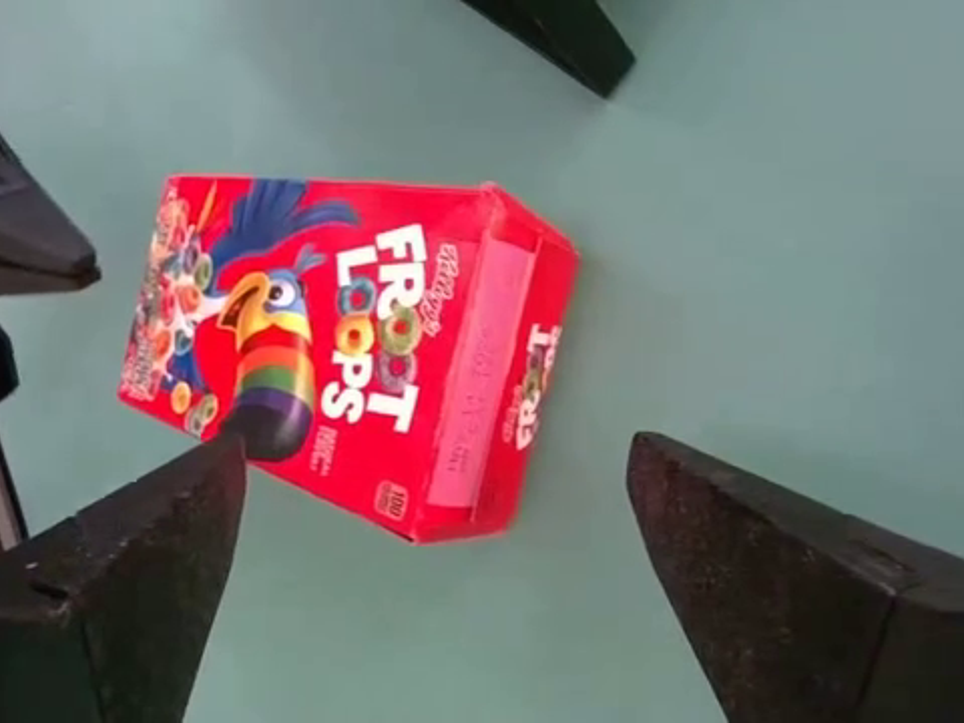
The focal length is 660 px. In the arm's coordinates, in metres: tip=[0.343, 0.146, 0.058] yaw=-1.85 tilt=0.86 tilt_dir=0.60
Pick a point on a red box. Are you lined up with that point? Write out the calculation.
Red box: at (346, 330)
Where the gripper would land, going straight down: (607, 464)
Error right in the picture ≈ -0.043 m
Error up in the picture ≈ 0.031 m
Picture right, in the arm's axes = (cos(yaw), sin(yaw)) = (cos(-1.85), sin(-1.85)) = (-0.276, -0.961)
Picture up, in the arm's axes = (-sin(yaw), cos(yaw)) = (0.961, -0.276)
Move = error right · picture right + error up · picture up = -0.043 · (-0.276, -0.961) + 0.031 · (0.961, -0.276) = (0.042, 0.033) m
Target = tip + move = (0.343, 0.146) + (0.042, 0.033) = (0.385, 0.179) m
Length of the move = √(0.042² + 0.033²) = 0.053 m
Lined up (within 0.02 m)? 0.053 ≥ 0.02, so no
